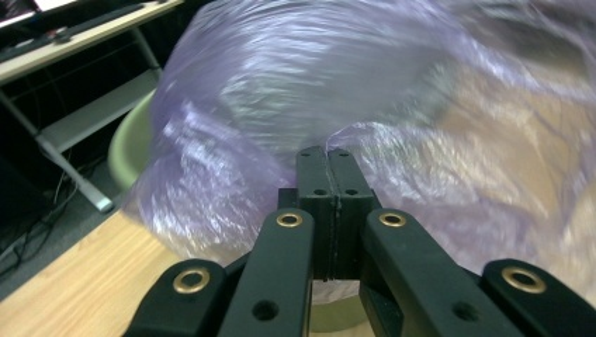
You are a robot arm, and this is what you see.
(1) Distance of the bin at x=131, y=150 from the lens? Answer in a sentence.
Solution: The camera is separated from the bin at x=131, y=150 by 19 centimeters.
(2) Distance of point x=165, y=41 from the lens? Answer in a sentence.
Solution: The camera is separated from point x=165, y=41 by 210 centimeters.
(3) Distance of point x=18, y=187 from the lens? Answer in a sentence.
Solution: The camera is separated from point x=18, y=187 by 135 centimeters.
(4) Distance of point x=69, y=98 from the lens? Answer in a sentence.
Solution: The camera is separated from point x=69, y=98 by 172 centimeters.
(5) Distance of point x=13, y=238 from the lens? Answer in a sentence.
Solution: The camera is separated from point x=13, y=238 by 152 centimeters.
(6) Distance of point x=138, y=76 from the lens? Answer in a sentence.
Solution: The camera is separated from point x=138, y=76 by 193 centimeters.
